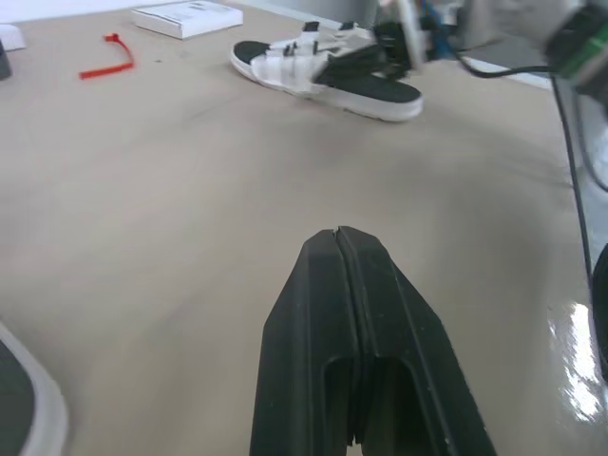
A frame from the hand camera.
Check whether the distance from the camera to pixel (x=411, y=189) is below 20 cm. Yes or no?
no
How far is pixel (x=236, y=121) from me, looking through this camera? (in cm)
36.0
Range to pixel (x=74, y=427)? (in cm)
13.5
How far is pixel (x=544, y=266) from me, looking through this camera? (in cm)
25.1
